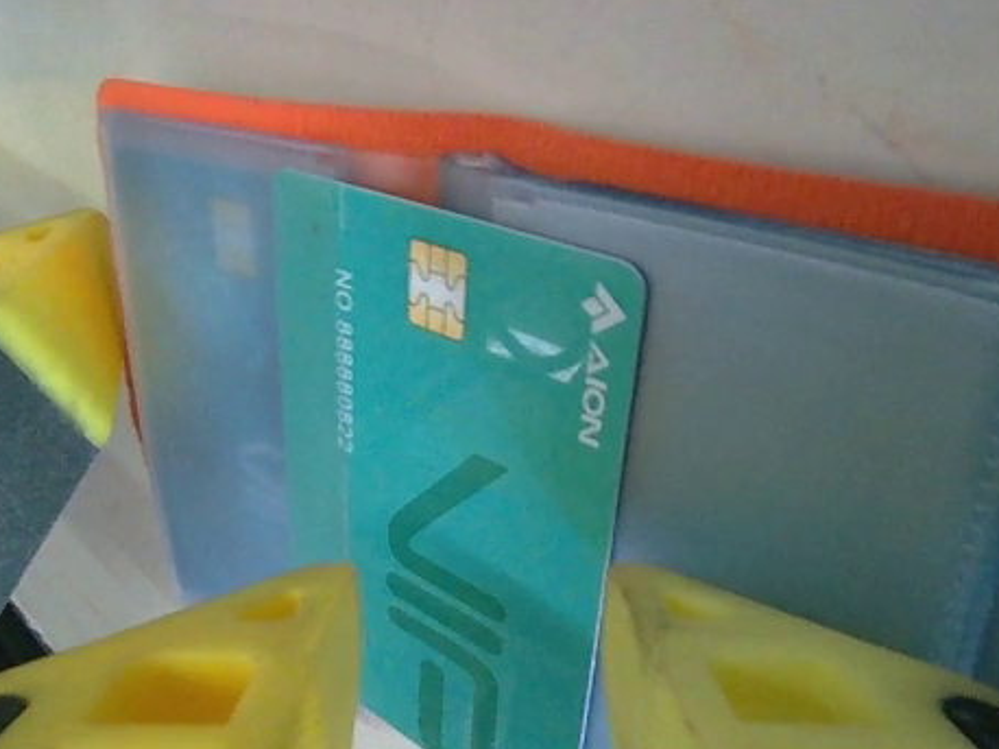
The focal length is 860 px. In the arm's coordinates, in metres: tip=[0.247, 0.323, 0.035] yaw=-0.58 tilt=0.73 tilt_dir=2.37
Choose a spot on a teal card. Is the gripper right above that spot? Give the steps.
Teal card: pixel (454, 429)
Going straight down, the gripper lands at: (565, 540)
Error right in the image ≈ -0.017 m
Error up in the image ≈ 0.010 m
Image right, in the arm's axes = (cos(yaw), sin(yaw)) = (cos(-0.58), sin(-0.58)) = (0.836, -0.548)
Image up, in the arm's axes = (-sin(yaw), cos(yaw)) = (0.548, 0.836)
Move = error right × image right + error up × image up = -0.017 × (0.836, -0.548) + 0.010 × (0.548, 0.836) = (-0.009, 0.018) m
Goal = tip + move = (0.247, 0.323) + (-0.009, 0.018) = (0.238, 0.341) m
Length of the move = √((-0.009)² + 0.018²) = 0.02012 m
Lined up (within 0.02 m)? 0.02012 ≥ 0.02, so no
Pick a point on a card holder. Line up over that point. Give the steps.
Card holder: pixel (823, 199)
Going straight down, the gripper lands at: (565, 540)
Error right in the image ≈ 0.023 m
Error up in the image ≈ 0.045 m
Image right, in the arm's axes = (cos(yaw), sin(yaw)) = (cos(-0.58), sin(-0.58)) = (0.836, -0.548)
Image up, in the arm's axes = (-sin(yaw), cos(yaw)) = (0.548, 0.836)
Move = error right × image right + error up × image up = 0.023 × (0.836, -0.548) + 0.045 × (0.548, 0.836) = (0.044, 0.025) m
Goal = tip + move = (0.247, 0.323) + (0.044, 0.025) = (0.291, 0.348) m
Length of the move = √(0.044² + 0.025²) = 0.051 m
Lined up before the move (within 0.02 m)? 0.051 ≥ 0.02, so no
